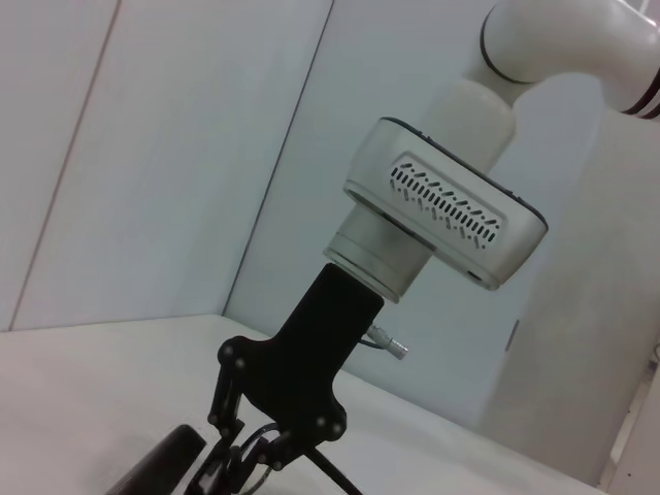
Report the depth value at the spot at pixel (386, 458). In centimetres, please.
The camera is 61 cm from the spot at pixel (386, 458).
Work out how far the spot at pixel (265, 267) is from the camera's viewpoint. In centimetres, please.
Maybe 93 cm.
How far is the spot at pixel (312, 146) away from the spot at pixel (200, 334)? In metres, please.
About 0.31 m apart.
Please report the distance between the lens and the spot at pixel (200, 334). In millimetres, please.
Around 795 mm.
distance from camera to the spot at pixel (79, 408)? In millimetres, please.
479 mm from the camera.
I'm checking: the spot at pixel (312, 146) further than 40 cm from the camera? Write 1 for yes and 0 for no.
1
